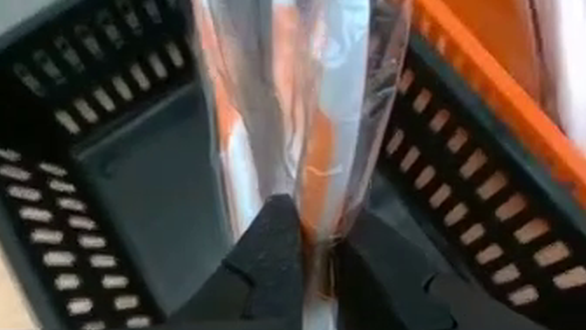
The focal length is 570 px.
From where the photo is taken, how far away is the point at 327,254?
0.304 ft

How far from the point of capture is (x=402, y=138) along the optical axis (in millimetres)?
168

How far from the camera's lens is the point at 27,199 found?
14.2cm

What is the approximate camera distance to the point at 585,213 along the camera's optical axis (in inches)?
4.92

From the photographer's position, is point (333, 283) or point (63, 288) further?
point (63, 288)

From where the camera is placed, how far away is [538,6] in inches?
6.35

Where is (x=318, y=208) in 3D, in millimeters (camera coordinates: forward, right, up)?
(98, 4, -7)

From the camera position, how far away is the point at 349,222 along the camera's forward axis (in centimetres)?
9.4

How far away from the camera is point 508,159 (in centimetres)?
13.2

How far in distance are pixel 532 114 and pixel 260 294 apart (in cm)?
8.6

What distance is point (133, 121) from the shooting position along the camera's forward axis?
190 millimetres

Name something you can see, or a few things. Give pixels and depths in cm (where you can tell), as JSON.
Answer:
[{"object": "reddish handle", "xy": [285, 7]}, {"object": "black bin", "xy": [93, 173], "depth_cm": 18.4}]

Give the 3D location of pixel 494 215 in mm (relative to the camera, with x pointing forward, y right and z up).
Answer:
(148, 51, -13)

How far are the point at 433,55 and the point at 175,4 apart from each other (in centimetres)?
8.0

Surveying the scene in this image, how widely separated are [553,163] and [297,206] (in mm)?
63

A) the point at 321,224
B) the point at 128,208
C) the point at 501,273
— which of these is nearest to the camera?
the point at 321,224

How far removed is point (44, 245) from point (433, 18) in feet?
0.355

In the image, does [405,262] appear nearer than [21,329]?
Yes
